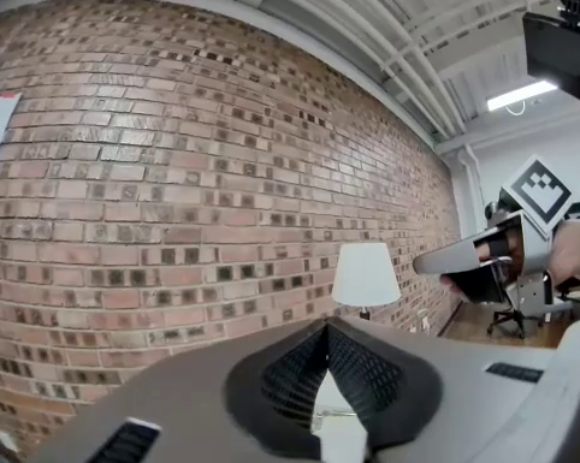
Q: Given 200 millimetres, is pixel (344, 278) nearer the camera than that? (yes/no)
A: no
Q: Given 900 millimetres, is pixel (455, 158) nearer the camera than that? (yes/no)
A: no
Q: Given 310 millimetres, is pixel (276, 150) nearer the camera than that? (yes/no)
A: no
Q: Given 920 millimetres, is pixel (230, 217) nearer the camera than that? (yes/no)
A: yes
